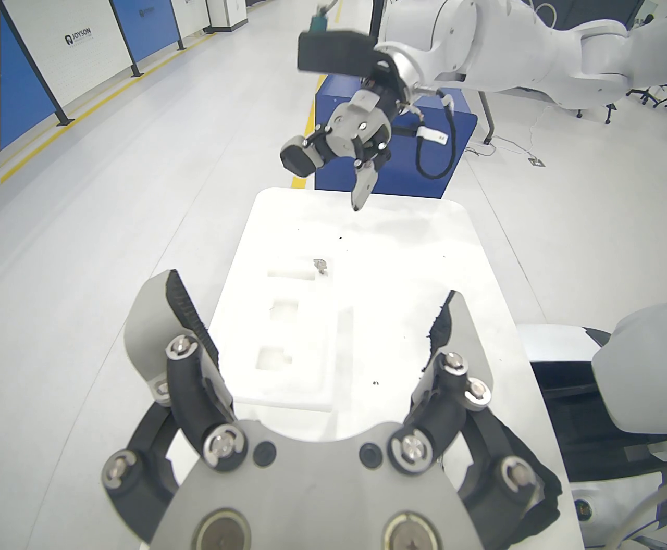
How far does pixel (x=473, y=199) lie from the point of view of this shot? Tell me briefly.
In this image, the depth of pixel (x=473, y=199) is roughly 1.77 m.
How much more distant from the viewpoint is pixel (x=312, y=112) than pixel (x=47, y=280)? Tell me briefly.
The camera's distance to pixel (x=312, y=112) is greater than its distance to pixel (x=47, y=280) by 1.21 m.
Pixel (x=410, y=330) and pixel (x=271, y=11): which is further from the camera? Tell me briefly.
Between pixel (x=410, y=330) and pixel (x=271, y=11), the one lying at greater depth is pixel (x=271, y=11).
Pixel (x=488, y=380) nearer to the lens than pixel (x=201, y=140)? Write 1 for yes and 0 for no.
1
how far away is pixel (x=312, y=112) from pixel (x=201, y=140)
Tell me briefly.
The 3D distance between pixel (x=201, y=140) and pixel (x=312, y=112) comes to 1.14 m.
